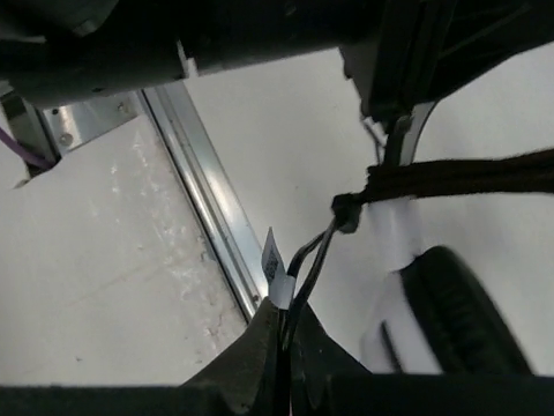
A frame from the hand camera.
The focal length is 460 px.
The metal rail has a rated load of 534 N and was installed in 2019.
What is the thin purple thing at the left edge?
It looks like a wire

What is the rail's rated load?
The rail's rated load is 534 N.

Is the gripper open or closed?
It looks closed

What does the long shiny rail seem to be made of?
Metal, perhaps aluminium

Which one is closer to the lens, the spot @ [511, 175] or pixel [356, 38], in this image?
pixel [356, 38]

Guess how far pixel [159, 112] is from the lens. Give it in millimetres.
~418 mm

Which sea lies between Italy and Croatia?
The Adriatic Sea lies between Italy and Croatia.

Find the depth of pixel [236, 139]. Give it in millimetres.
~407 mm

